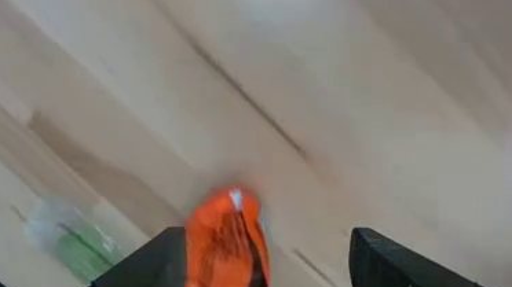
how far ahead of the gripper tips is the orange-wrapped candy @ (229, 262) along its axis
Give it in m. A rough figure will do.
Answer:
0.07
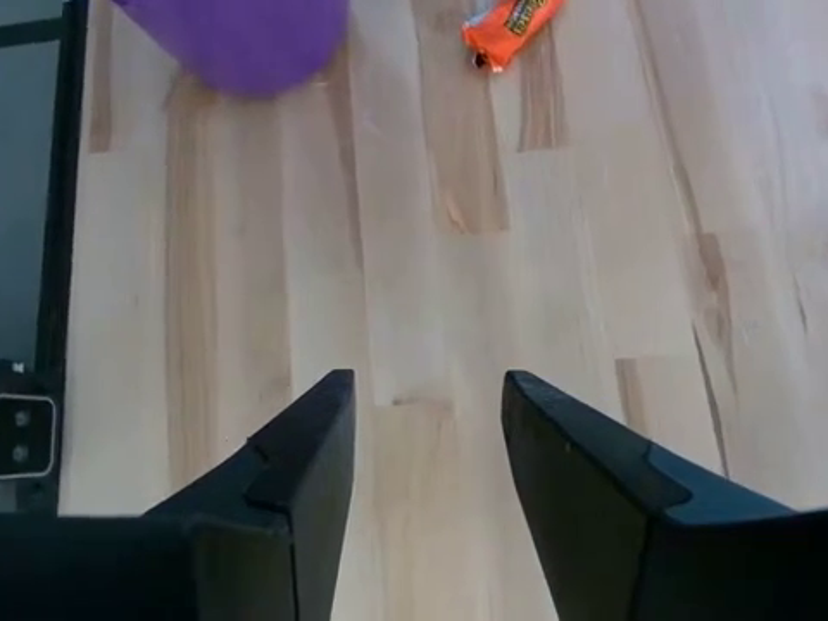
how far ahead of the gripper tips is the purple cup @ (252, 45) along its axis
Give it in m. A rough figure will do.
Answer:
0.23
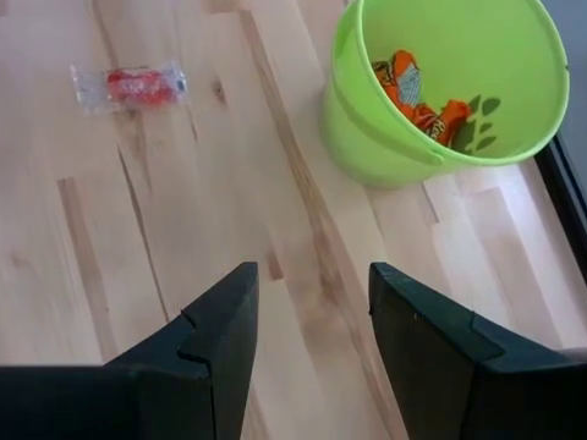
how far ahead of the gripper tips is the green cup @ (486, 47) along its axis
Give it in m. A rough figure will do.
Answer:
0.22
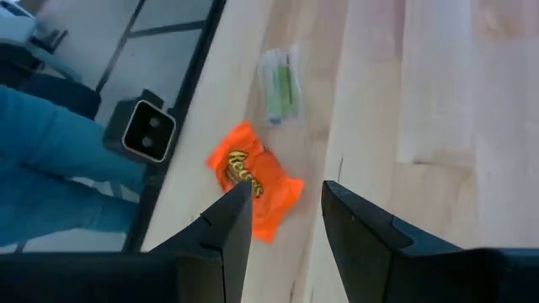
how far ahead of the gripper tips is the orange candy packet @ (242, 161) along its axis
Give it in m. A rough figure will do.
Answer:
0.09
